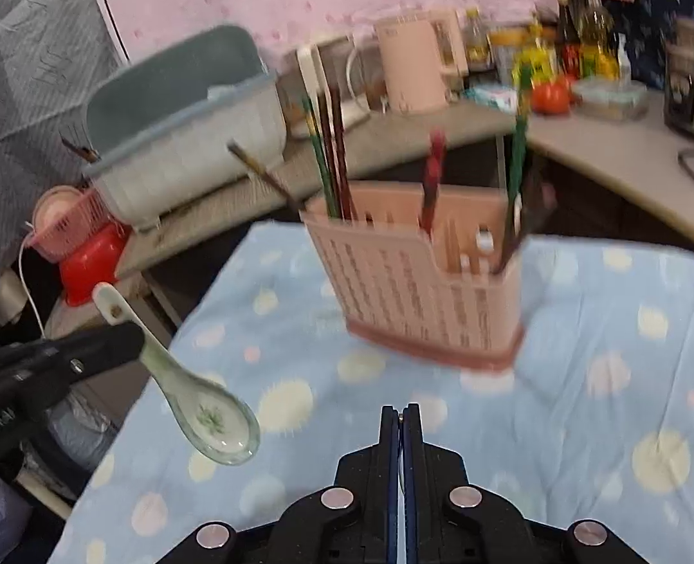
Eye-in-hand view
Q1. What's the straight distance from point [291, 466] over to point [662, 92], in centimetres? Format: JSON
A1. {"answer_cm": 131.1}

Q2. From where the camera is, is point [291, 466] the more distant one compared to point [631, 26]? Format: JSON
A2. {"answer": false}

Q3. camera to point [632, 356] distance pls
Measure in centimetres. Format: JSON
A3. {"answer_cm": 28.3}

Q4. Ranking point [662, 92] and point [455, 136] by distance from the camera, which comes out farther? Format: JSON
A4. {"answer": "point [662, 92]"}

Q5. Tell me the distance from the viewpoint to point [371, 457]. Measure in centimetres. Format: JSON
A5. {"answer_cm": 9.0}

